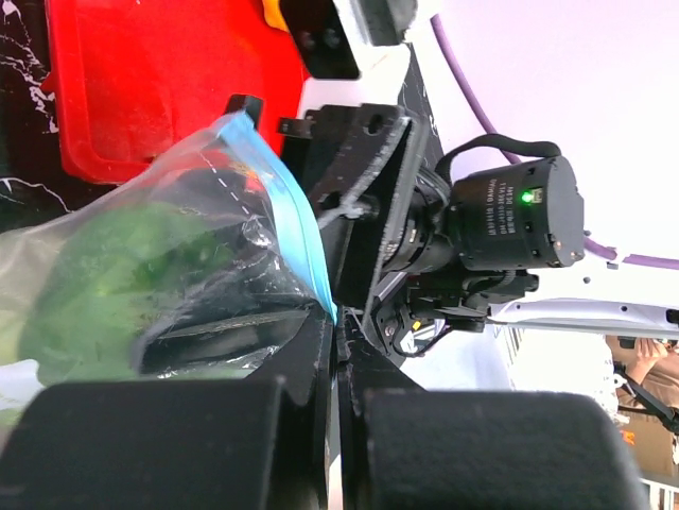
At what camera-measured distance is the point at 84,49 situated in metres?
0.311

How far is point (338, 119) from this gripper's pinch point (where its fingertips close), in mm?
86

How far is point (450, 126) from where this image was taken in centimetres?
77.2

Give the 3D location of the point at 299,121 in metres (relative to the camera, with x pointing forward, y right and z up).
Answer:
(0.203, -0.020, 0.067)

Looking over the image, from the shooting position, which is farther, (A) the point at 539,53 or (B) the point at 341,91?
(A) the point at 539,53

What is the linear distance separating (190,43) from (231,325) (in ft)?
1.116

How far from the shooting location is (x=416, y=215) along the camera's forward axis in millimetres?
225

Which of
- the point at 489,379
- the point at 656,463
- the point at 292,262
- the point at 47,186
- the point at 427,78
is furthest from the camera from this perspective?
the point at 656,463

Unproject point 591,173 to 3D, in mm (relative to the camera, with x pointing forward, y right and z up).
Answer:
(681, 416, 141)

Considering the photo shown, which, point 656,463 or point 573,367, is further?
point 656,463

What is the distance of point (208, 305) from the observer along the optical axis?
0.461 feet

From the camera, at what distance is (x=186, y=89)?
374mm

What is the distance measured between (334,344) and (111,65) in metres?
0.333

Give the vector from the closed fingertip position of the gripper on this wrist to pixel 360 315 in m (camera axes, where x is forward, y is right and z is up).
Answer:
(0.012, 0.009, -0.003)

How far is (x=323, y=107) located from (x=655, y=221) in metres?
0.708

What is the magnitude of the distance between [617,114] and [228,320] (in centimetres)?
71.0

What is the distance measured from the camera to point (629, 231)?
685mm

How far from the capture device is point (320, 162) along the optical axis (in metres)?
0.184

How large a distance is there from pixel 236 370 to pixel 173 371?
0.021m

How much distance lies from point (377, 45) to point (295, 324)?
0.417ft

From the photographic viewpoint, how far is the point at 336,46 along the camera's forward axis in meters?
0.182

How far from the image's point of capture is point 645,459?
3.606 metres

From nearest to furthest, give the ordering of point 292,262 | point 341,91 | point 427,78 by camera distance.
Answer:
point 292,262
point 341,91
point 427,78

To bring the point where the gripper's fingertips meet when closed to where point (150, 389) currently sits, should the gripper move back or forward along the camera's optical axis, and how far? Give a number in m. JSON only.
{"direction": "back", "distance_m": 0.115}

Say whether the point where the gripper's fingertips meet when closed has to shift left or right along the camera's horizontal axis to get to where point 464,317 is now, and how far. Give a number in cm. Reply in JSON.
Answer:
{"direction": "right", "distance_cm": 16.7}

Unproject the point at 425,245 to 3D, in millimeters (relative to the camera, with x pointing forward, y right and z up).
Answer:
(234, 48, 7)

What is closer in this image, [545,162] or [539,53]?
[545,162]
